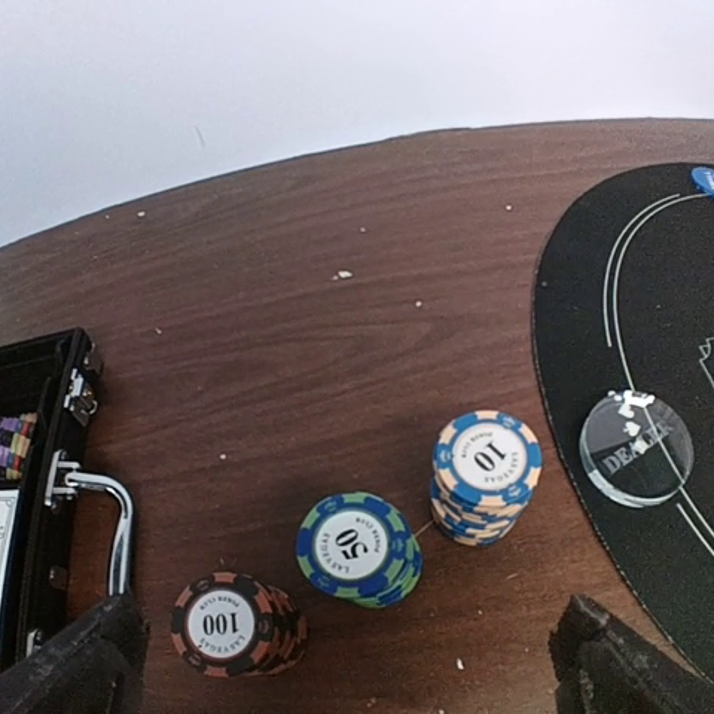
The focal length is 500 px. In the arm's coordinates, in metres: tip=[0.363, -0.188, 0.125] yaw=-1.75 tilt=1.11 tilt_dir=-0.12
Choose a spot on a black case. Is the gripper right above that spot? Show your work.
Black case: pixel (64, 397)
Where the gripper would land: (377, 673)
Offset right in the image ≈ -0.167 m
Offset up in the image ≈ 0.125 m
Image right, in the arm's axes = (cos(yaw), sin(yaw)) = (cos(-1.75), sin(-1.75)) = (-0.178, -0.984)
Image up, in the arm's axes = (-sin(yaw), cos(yaw)) = (0.984, -0.178)
Move = offset right × image right + offset up × image up = -0.167 × (-0.178, -0.984) + 0.125 × (0.984, -0.178) = (0.153, 0.142) m
Goal = tip + move = (0.363, -0.188) + (0.153, 0.142) = (0.516, -0.046) m
Length of the move = √(0.153² + 0.142²) = 0.209 m
Lined up (within 0.02 m)? 0.209 ≥ 0.02, so no
